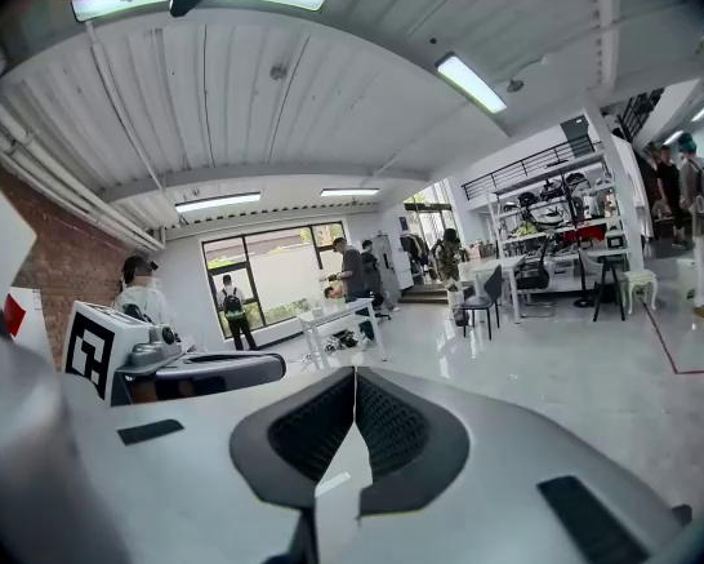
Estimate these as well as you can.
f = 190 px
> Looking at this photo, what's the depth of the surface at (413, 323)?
10.9 ft.
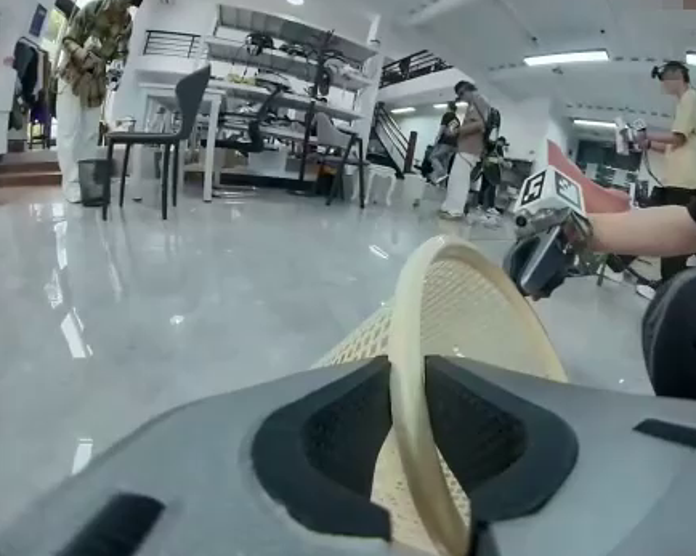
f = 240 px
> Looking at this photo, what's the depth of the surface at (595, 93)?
7.2 ft.
